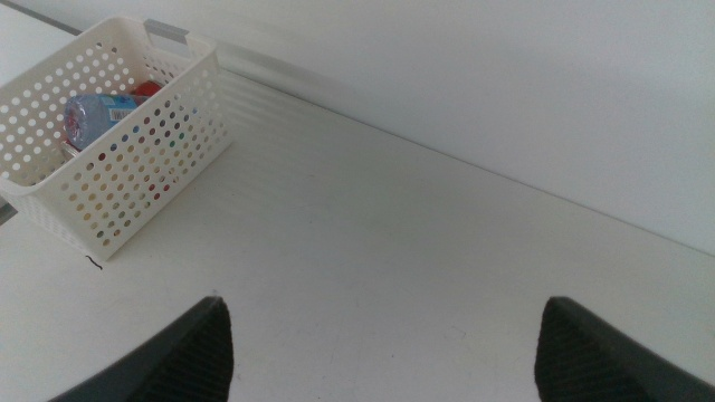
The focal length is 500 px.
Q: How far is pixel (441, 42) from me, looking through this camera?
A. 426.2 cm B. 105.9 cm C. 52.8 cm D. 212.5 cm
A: C
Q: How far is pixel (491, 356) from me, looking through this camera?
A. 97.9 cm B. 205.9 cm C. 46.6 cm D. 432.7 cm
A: C
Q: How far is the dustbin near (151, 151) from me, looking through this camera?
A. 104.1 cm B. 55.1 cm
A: B
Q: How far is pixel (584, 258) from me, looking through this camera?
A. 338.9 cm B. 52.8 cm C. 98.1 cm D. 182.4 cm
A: B
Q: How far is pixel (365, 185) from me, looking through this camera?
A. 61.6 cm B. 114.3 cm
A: A
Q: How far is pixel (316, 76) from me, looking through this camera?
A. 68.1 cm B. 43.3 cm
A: A
